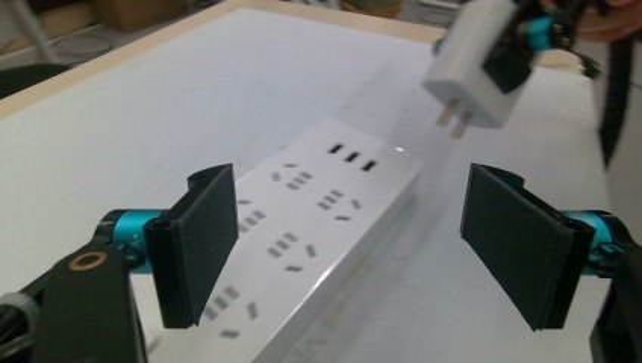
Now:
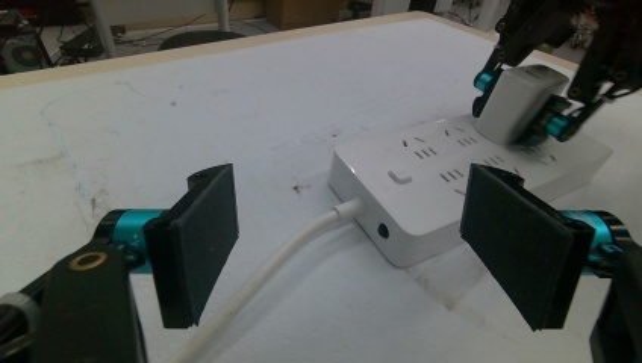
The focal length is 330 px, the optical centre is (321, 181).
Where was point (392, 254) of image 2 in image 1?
out of view
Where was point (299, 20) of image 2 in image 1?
[142, 17]
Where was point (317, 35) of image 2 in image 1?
[95, 75]
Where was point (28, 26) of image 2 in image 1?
out of view
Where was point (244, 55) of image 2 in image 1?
out of view
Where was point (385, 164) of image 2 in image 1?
hidden
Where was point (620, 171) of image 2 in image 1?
[445, 165]
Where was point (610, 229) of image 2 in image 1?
on the gripper
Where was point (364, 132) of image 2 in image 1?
hidden
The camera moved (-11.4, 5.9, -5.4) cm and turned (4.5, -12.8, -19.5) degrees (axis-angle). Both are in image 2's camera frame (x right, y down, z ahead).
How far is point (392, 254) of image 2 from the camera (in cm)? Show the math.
In image 1: out of view, so can't triangulate
Depth by eye ≈ 18.6 cm
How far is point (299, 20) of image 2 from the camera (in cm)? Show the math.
In image 1: (142, 17)
Lens distortion: small
With the camera's turn undone = (142, 17) rotated by (-4.5, 12.8, 19.5) degrees = (284, 25)
Parallax in x = 284 - 299 = -15 px
Pixels from centre = 284 - 321 = -37 px
Depth = (focal length * move right - pixels from centre * move ahead) / parallax = (330 * (-11.4) - (-37) * (-5.4)) / (-15) = (-3762 - 199.8) / (-15) = -3961.8 / (-15) = 264.1 cm
